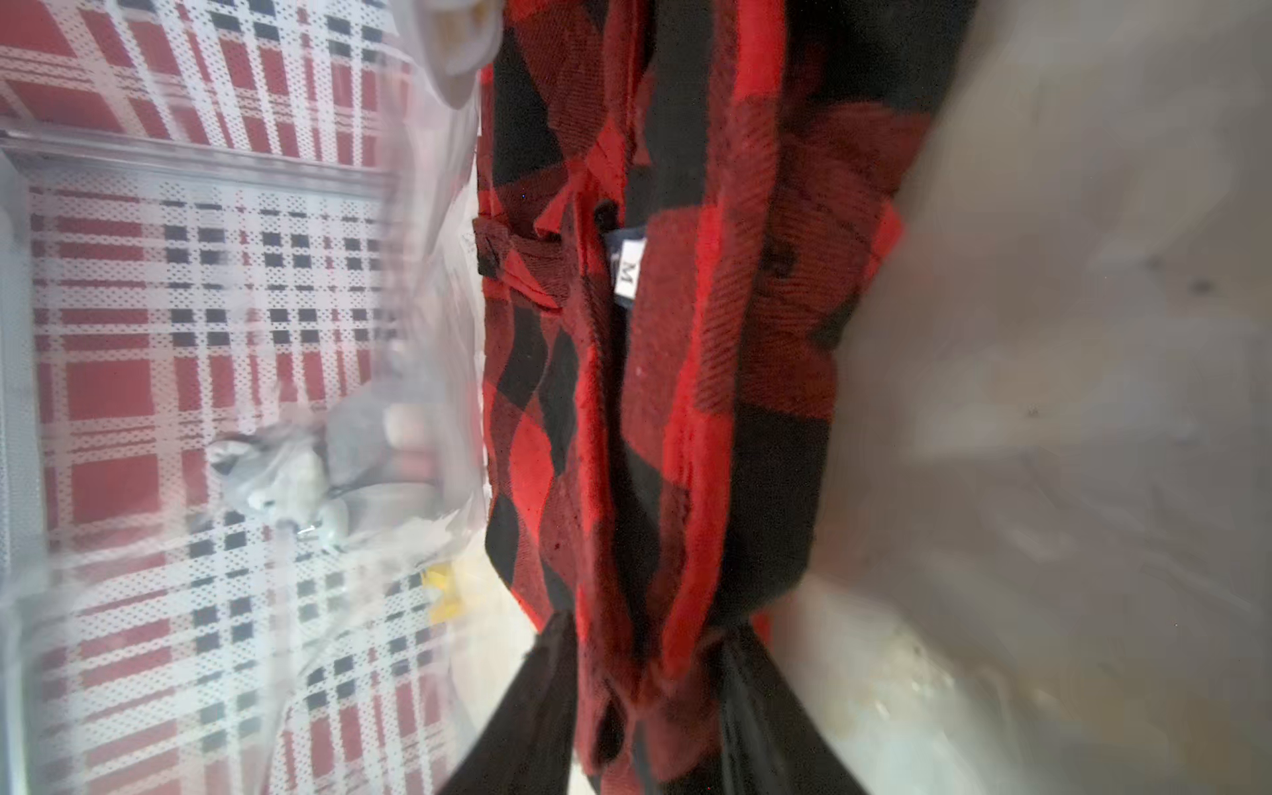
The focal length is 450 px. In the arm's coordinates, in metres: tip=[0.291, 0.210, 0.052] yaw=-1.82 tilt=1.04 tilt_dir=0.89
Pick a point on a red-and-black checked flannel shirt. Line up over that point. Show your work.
Red-and-black checked flannel shirt: pixel (726, 125)
Where the gripper would land: (780, 587)
Error right in the image ≈ 0.023 m, ignoring height (the point only appears left of the landing spot because of the viewpoint)
Error up in the image ≈ 0.091 m
Image right, in the arm's axes = (cos(yaw), sin(yaw)) = (cos(-1.82), sin(-1.82)) = (-0.247, -0.969)
Image up, in the arm's axes = (-sin(yaw), cos(yaw)) = (0.969, -0.247)
Move = error right × image right + error up × image up = 0.023 × (-0.247, -0.969) + 0.091 × (0.969, -0.247) = (0.082, -0.045) m
New position = tip + move = (0.291, 0.210) + (0.082, -0.045) = (0.373, 0.165) m
Distance to move = √(0.082² + (-0.045)²) = 0.094 m
Lined up to begin with (within 0.02 m)? 0.094 ≥ 0.02, so no
